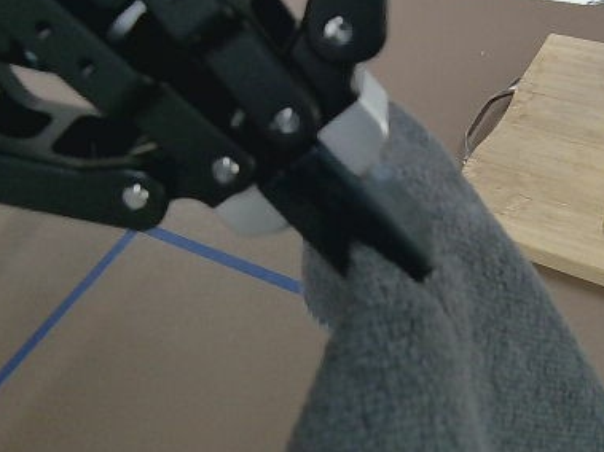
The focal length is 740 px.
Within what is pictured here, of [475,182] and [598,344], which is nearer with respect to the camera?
[598,344]

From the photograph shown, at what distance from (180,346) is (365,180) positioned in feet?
1.359

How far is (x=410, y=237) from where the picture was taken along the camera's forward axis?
16.0 cm

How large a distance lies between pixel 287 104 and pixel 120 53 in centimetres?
3.3

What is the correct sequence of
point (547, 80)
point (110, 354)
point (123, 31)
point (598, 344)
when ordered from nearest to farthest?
1. point (123, 31)
2. point (598, 344)
3. point (110, 354)
4. point (547, 80)

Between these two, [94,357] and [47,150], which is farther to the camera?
[94,357]

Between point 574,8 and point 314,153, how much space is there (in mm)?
635

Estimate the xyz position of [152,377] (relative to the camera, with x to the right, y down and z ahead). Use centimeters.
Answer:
(-10.5, 10.6, 53.7)

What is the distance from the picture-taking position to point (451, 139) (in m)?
0.618

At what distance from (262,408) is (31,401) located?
6.82 inches

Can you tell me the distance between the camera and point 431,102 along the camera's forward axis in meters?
0.654

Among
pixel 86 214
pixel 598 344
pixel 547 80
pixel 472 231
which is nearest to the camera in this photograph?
pixel 86 214

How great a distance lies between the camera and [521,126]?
588 millimetres

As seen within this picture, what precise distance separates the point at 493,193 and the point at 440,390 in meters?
0.422

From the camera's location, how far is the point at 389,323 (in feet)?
0.498

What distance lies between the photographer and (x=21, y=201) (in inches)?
6.34

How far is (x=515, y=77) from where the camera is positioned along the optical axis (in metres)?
0.651

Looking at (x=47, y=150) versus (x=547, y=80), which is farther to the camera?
(x=547, y=80)

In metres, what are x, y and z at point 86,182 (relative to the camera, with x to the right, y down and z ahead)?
(-0.045, -0.009, 0.157)

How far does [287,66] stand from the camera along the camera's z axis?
0.143 m

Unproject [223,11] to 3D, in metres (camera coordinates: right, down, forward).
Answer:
(-0.014, -0.039, 0.133)

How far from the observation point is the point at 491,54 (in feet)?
2.226

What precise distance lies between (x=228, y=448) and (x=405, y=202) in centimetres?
36.0
